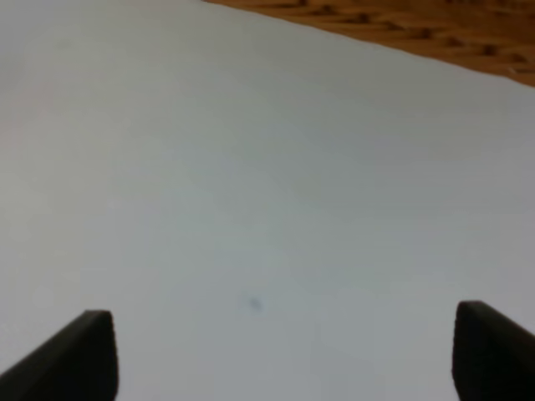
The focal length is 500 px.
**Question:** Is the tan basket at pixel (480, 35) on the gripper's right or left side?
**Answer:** right

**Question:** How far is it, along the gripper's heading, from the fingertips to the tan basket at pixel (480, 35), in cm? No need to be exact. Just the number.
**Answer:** 14

